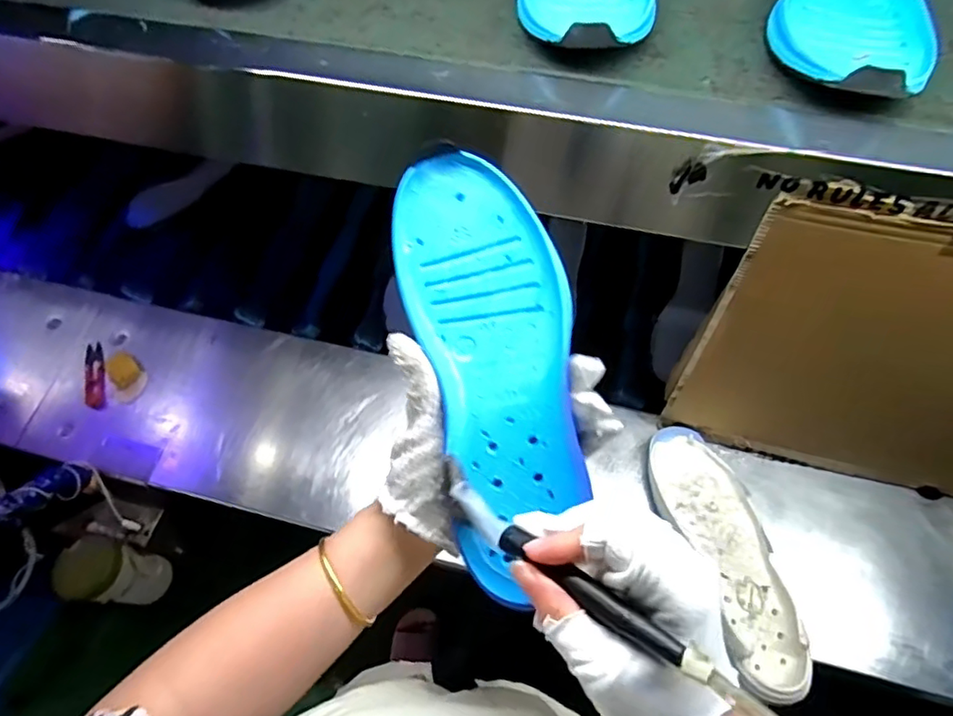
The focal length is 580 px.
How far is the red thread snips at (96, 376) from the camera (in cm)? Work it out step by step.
Edge pixels: (96, 342), (98, 410)
Actual span ≈ 9.2 cm
Span in pixels = √((98 - 96)² + (410 - 342)²) = 68 px
Depth = focal length · actual span / span in pixels = 580 · 9.2 / 68 = 78.5 cm
